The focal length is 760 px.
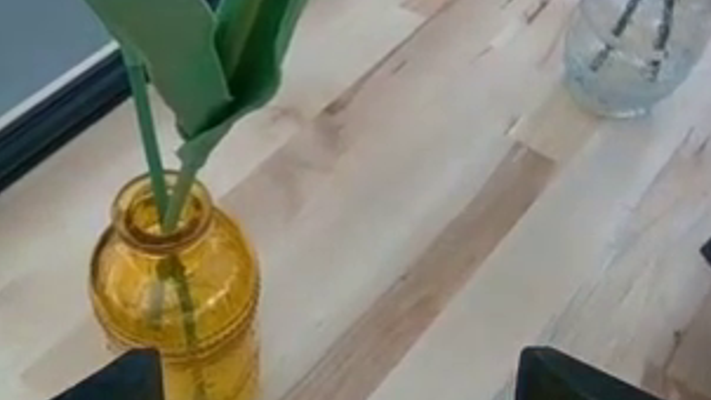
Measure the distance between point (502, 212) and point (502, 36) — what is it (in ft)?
0.486

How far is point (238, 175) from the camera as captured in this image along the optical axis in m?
0.429

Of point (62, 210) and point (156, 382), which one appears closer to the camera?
point (156, 382)

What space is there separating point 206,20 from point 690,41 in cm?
38.2

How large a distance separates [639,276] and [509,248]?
0.220 feet

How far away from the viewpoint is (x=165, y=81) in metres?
0.157

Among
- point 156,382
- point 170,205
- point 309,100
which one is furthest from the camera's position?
point 309,100

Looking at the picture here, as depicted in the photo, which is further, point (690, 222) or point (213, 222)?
point (690, 222)

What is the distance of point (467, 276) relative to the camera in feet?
1.317

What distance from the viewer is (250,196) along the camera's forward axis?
421 millimetres

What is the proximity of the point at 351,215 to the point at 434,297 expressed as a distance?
0.213ft

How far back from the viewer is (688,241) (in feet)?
1.413

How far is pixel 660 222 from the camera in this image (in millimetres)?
437

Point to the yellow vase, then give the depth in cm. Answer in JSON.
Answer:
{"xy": [177, 302], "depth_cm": 26.3}

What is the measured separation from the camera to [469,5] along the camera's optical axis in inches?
21.35

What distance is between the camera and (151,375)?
9.4 centimetres

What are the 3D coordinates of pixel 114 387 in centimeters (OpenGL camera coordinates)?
(-2.9, -2.2, -8.8)

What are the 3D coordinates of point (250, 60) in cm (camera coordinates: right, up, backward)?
(-2.3, 3.0, -16.6)
